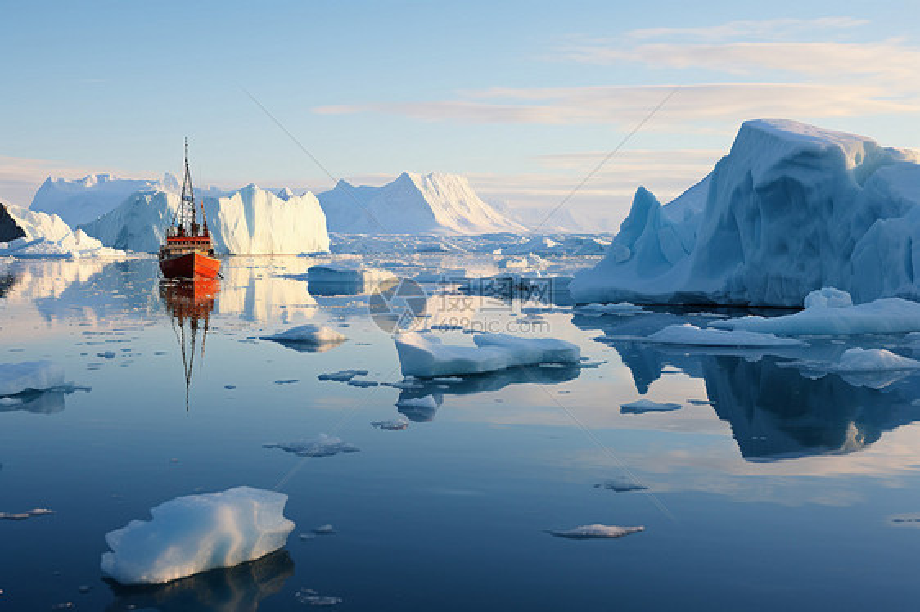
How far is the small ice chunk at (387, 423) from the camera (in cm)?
869.9
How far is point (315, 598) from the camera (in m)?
4.48
